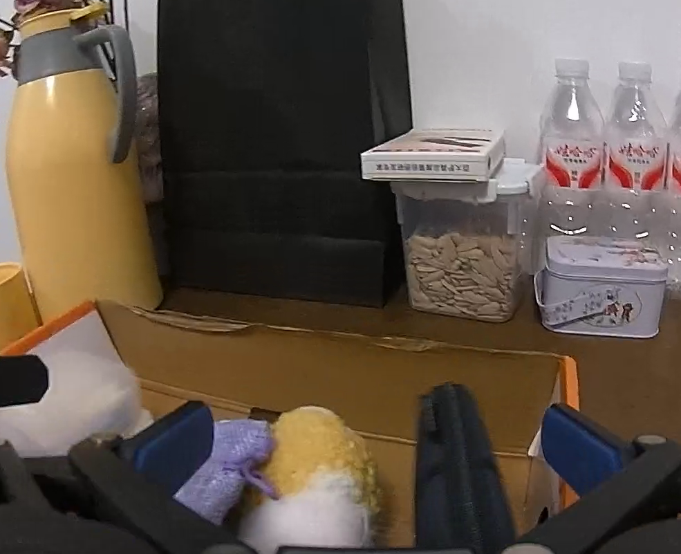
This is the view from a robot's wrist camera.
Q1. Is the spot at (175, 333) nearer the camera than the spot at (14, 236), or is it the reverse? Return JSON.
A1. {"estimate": "spot at (175, 333)"}

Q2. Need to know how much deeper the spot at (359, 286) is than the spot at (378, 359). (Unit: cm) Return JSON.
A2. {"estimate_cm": 19.9}

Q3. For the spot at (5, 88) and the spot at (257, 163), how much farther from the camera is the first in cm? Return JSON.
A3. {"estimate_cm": 27.3}

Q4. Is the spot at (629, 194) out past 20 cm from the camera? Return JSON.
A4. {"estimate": true}

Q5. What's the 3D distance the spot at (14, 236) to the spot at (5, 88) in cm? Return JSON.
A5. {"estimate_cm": 29.5}

